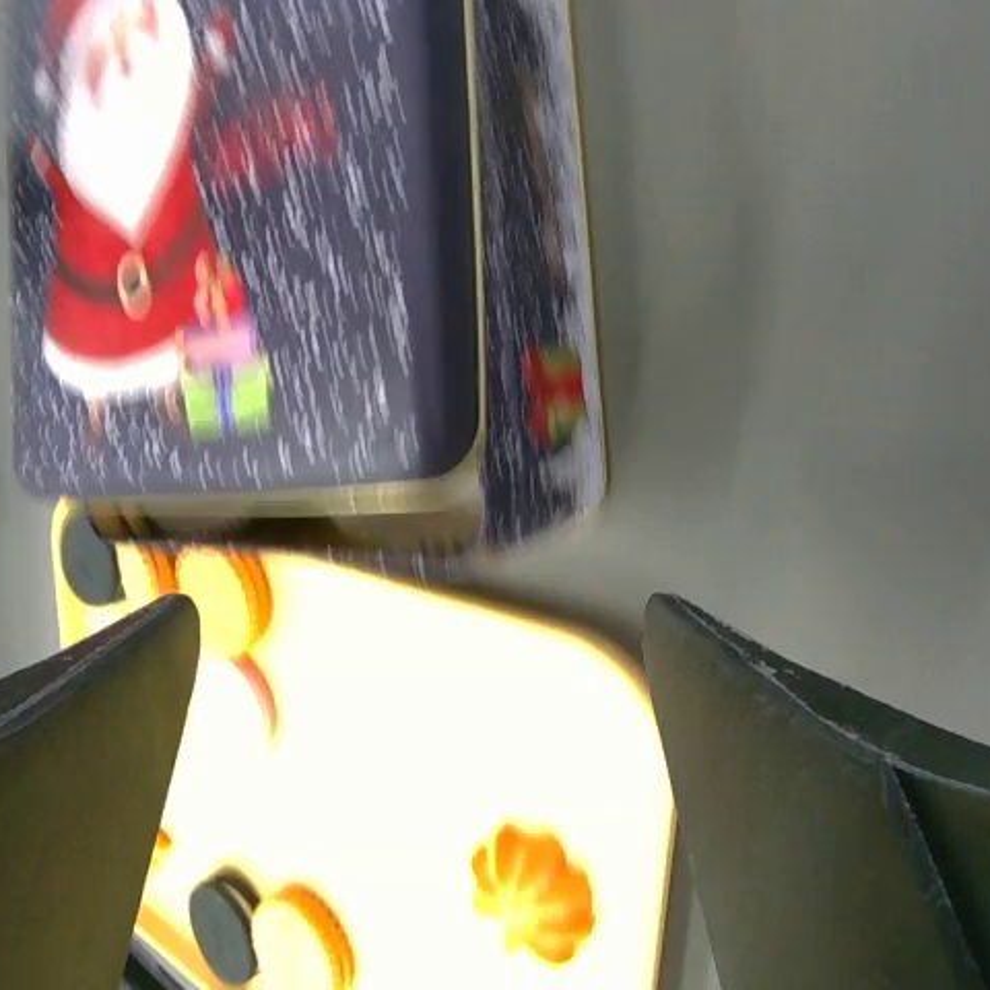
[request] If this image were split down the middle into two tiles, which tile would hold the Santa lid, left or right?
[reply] left
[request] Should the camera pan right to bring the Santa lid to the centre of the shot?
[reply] no
